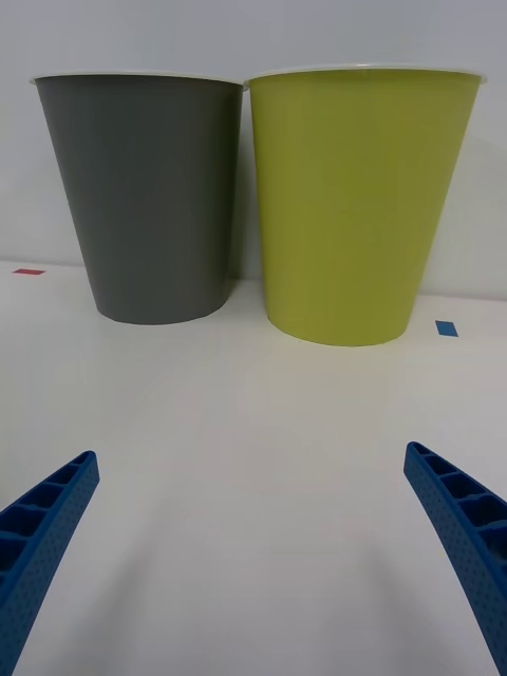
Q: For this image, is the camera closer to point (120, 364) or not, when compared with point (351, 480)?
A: no
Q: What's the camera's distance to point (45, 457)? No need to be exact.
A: 10 inches
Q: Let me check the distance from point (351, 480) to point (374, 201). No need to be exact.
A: 9 inches
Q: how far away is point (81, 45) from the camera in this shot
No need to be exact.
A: 19 inches
